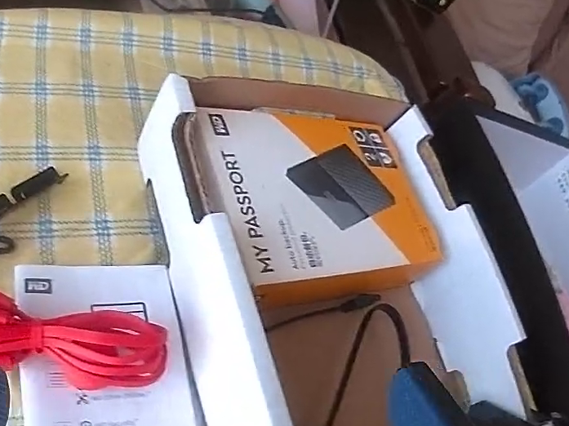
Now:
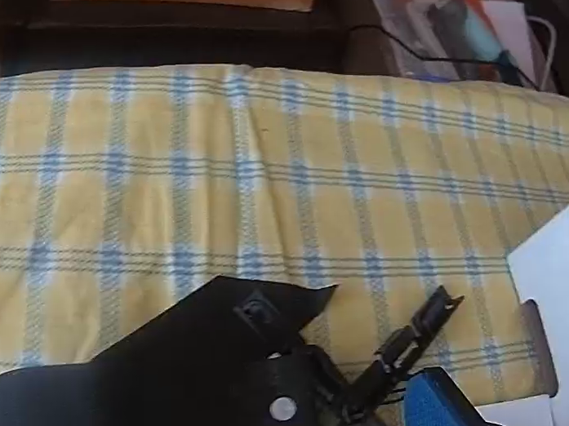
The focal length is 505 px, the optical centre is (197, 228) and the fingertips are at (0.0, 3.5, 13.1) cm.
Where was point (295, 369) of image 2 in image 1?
out of view
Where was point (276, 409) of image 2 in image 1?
out of view
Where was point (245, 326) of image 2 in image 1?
out of view
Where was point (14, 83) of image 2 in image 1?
out of view
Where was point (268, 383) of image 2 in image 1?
out of view
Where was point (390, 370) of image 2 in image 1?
out of view
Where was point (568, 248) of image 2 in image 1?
[164, 122]
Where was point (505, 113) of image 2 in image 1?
[174, 32]
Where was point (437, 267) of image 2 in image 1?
[53, 153]
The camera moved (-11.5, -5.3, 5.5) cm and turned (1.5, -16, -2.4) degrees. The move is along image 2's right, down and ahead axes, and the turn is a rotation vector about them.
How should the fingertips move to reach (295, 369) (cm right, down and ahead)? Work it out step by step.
Match in image 1: out of view, so can't triangulate
Depth by eye ≈ 17.5 cm
Right of the camera ≈ 3.6 cm
Down from the camera ≈ 5.1 cm
Offset = (right, down, depth) − fingertips = (3.6, 5.1, 17.5) − (0.0, 3.5, 13.1) = (3.6, 1.6, 4.4) cm
Between the fingers? no
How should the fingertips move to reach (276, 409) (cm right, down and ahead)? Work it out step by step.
Match in image 1: out of view, so can't triangulate
Depth by eye ≈ 16.9 cm
Right of the camera ≈ 2.8 cm
Down from the camera ≈ 6.4 cm
Offset = (right, down, depth) − fingertips = (2.8, 6.4, 16.9) − (0.0, 3.5, 13.1) = (2.8, 2.9, 3.8) cm
Between the fingers? no
